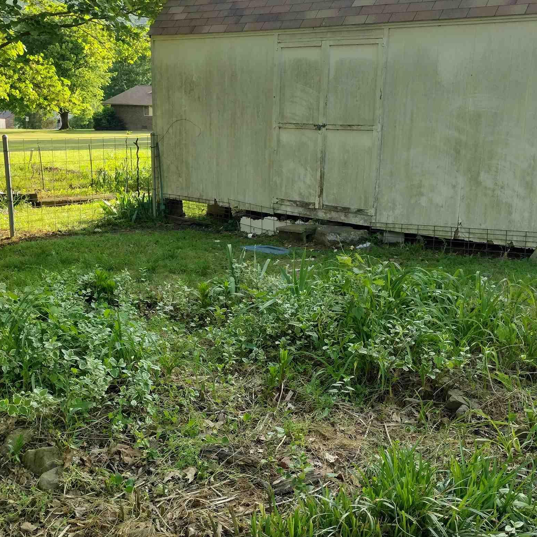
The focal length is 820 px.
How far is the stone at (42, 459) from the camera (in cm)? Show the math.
Opposite edges: (23, 462), (62, 462)
Real size ≈ 16.6 cm
Size in the image = 62 − 23 = 39 px
Depth = focal length × real size ÷ size in the image = 820 × 16.6 ÷ 39 = 349.0 cm
